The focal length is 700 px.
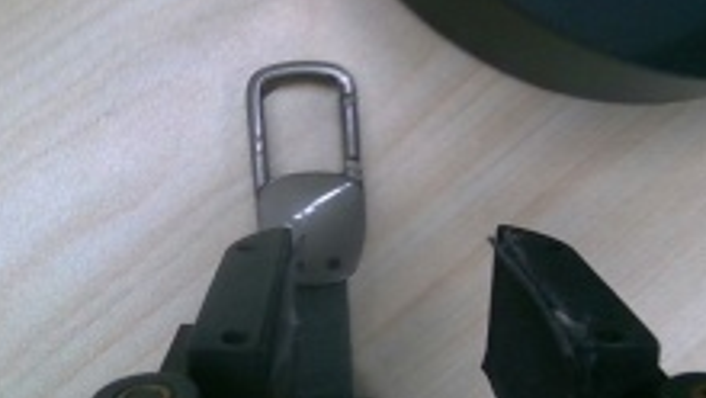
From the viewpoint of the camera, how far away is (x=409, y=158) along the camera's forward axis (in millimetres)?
142

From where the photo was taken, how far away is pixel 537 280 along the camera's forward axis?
3.44 inches

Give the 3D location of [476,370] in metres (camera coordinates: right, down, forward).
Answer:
(0.026, 0.036, 0.144)

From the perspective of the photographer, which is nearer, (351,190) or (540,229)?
(351,190)

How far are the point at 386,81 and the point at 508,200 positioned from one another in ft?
0.115

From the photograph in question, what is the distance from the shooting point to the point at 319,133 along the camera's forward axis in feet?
0.458

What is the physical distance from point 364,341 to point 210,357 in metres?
0.073

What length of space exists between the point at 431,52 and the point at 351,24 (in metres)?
0.017

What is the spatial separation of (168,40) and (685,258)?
0.384 ft

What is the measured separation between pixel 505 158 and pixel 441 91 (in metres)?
0.019

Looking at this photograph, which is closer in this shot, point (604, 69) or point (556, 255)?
point (556, 255)

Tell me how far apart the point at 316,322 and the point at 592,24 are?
0.086 m

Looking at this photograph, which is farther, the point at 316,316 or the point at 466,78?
the point at 466,78

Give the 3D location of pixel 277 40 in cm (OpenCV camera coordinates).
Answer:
(-1.5, -3.1, 13.8)

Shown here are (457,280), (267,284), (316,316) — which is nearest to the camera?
(267,284)

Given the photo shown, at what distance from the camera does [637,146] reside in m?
0.151

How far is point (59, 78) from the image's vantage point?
13.1cm

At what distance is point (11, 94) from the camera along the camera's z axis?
13.0 cm

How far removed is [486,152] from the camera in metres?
0.145

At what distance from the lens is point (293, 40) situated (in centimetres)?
13.9

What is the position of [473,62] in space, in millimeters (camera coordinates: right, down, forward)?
(24, -28, 145)

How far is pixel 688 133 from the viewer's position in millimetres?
153

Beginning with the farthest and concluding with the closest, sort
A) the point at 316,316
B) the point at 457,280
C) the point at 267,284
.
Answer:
the point at 457,280 > the point at 316,316 > the point at 267,284
